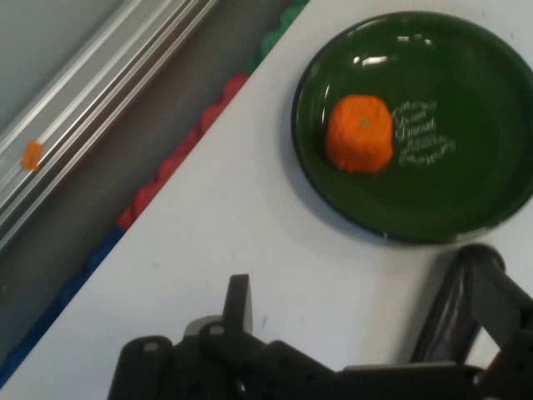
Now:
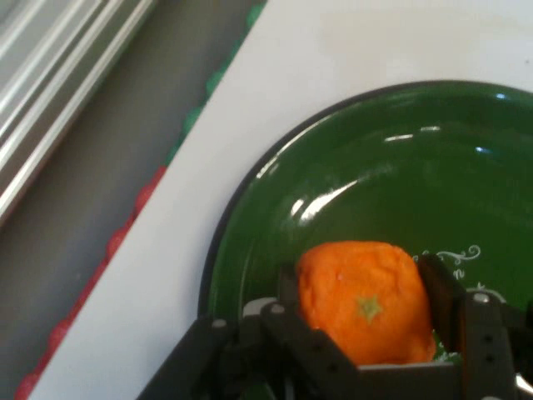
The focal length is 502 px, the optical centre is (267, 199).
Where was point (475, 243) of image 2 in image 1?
[433, 98]
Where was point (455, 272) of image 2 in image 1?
[419, 111]
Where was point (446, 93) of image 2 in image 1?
[433, 18]
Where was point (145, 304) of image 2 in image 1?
[256, 108]
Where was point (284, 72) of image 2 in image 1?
out of view
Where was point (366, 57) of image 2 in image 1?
out of view
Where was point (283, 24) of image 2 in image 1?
out of view
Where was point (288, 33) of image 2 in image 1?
out of view
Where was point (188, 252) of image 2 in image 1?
[281, 86]
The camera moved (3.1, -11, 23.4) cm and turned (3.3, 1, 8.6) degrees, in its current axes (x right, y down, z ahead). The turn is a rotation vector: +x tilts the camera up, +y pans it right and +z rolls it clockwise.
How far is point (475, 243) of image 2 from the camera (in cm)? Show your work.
In image 1: (433, 98)
Lens distortion: small
Corrected for the turn = (433, 98) rotated by (-3.3, -1, -8.6) degrees = (407, 106)
Shift in y = 106 - 243 = -137 px
Pixels from centre = 106 - 199 = -93 px
Depth = (focal length * move down - pixels from centre * move ahead) / shift = (502 * (-11) - (-93) * 23.4) / (-137) = (-5522 - (-2176.2)) / (-137) = -3345.8 / (-137) = 24.4 cm
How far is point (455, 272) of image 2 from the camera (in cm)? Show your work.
In image 1: (419, 111)
Lens distortion: small
Corrected for the turn = (419, 111) rotated by (-3.3, -1, -8.6) degrees = (396, 120)
Shift in y = 120 - 272 = -152 px
Pixels from centre = 120 - 199 = -79 px
Depth = (focal length * move down - pixels from centre * move ahead) / shift = (502 * (-11) - (-79) * 23.4) / (-152) = (-5522 - (-1848.6)) / (-152) = -3673.4 / (-152) = 24.2 cm
